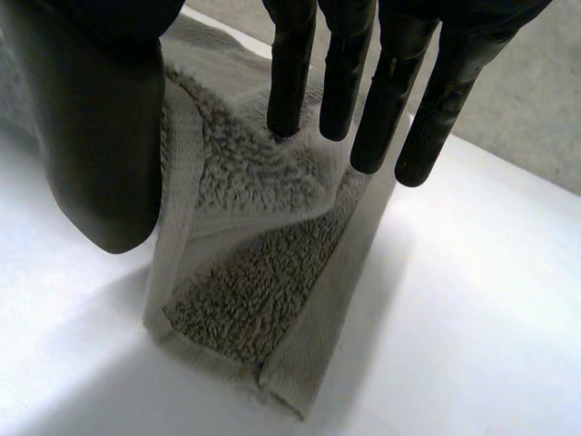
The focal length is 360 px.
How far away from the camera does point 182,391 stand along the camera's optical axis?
0.192 m

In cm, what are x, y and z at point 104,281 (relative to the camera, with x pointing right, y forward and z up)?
(-11.8, 23.0, -4.3)

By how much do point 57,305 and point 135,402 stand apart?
0.257 feet

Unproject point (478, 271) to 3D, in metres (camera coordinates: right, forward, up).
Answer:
(0.175, 0.324, -0.051)

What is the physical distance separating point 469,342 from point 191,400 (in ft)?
0.645

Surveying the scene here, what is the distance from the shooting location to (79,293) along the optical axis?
0.723ft

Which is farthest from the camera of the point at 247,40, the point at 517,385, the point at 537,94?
the point at 247,40

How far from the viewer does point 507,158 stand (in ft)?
1.790

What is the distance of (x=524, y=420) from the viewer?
22.2 centimetres

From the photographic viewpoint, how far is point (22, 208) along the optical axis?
25.7 centimetres

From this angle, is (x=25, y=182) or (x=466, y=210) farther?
(x=466, y=210)

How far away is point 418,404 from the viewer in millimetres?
214

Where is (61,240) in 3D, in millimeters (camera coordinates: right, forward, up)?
(-156, 245, -17)

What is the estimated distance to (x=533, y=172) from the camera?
0.536 metres

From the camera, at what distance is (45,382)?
182 millimetres

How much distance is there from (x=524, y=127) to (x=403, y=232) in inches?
13.26

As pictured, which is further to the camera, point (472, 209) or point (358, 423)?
point (472, 209)

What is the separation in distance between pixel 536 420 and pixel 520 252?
184mm

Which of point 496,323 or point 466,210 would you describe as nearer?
point 496,323

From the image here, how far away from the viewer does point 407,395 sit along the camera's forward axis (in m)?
0.217

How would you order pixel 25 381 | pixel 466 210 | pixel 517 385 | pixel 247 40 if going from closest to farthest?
pixel 25 381
pixel 517 385
pixel 466 210
pixel 247 40

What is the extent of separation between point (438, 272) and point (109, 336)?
0.256m

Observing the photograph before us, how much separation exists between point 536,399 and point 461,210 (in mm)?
209
